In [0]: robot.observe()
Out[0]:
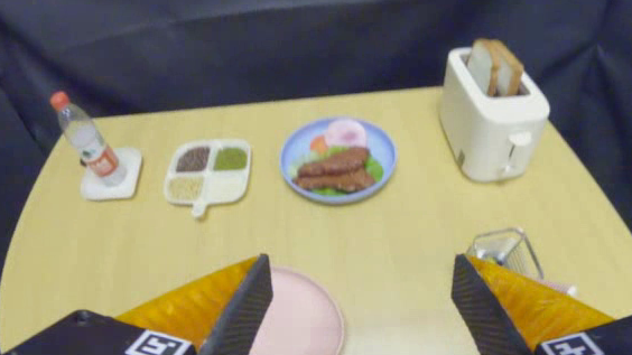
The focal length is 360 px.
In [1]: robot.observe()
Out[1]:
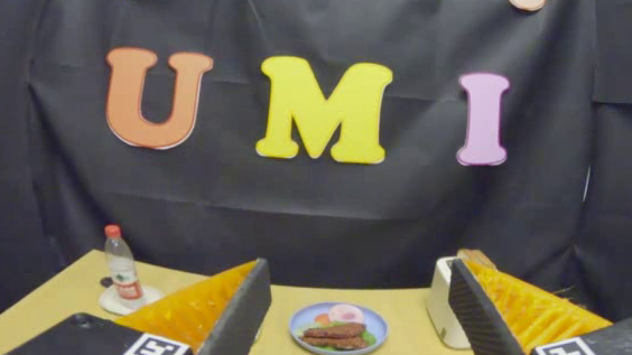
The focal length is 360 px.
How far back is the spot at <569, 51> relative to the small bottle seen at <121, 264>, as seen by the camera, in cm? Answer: 23.1
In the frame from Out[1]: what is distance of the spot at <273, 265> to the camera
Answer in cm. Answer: 98.3
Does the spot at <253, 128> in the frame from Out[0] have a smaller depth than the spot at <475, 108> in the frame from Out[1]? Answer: Yes.
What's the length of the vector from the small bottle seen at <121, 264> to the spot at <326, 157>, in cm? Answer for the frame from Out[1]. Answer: 58.0
